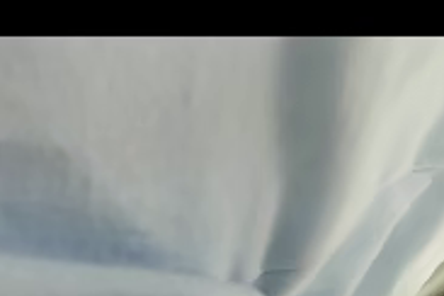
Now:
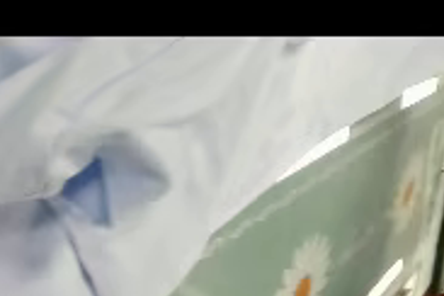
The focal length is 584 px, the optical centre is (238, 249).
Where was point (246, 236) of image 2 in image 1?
out of view
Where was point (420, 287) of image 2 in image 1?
out of view
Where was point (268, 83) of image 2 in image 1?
out of view
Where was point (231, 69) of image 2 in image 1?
out of view
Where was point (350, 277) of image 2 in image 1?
out of view
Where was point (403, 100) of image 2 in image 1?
out of view
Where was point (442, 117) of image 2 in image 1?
out of view
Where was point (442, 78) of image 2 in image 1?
out of view
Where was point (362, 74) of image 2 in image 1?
out of view
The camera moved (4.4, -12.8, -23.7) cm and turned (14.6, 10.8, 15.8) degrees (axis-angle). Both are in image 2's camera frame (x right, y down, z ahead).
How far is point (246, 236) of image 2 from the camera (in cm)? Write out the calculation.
In image 1: out of view, so can't triangulate
Estimated depth ≈ 41.3 cm
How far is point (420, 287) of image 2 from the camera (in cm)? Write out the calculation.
In image 1: out of view, so can't triangulate
Estimated depth ≈ 101.4 cm
